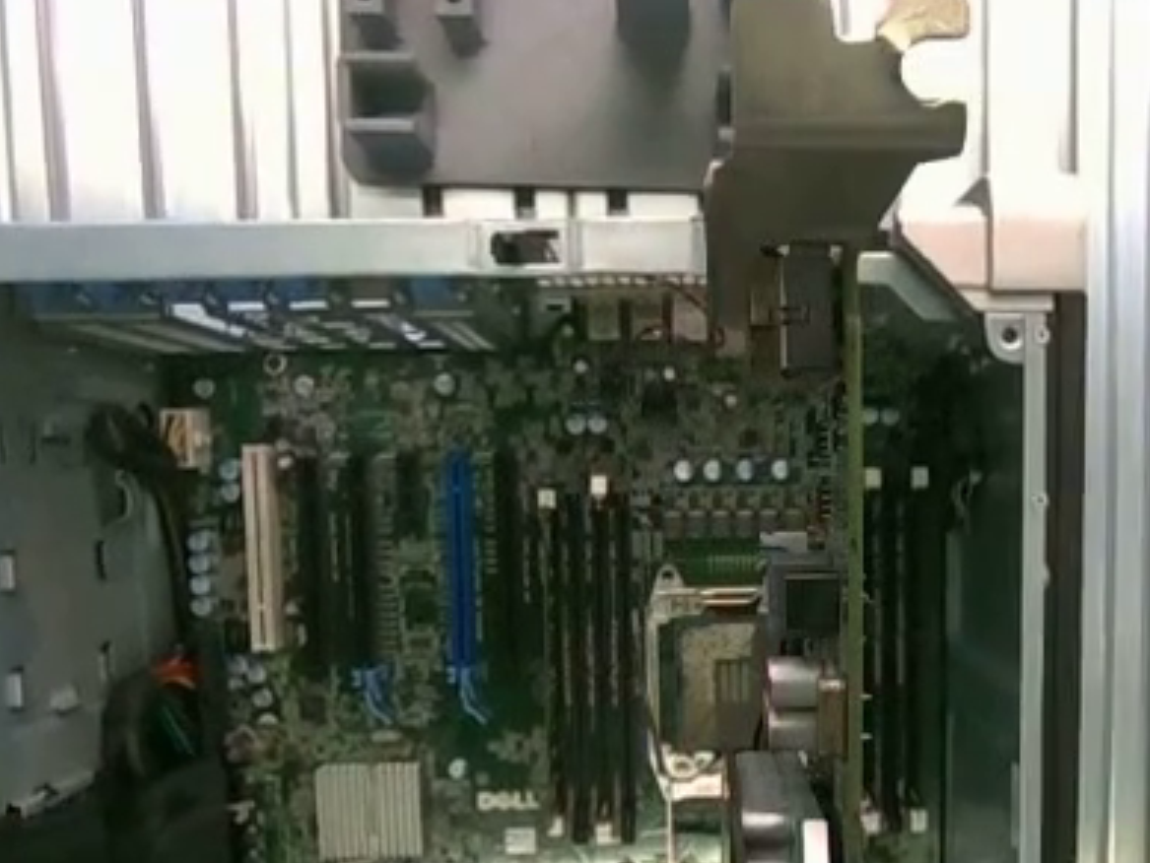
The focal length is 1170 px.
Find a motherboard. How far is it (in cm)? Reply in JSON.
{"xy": [483, 565], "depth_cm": 49.7}
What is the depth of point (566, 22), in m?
0.492
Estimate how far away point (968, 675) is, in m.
0.483
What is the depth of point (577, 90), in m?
0.495
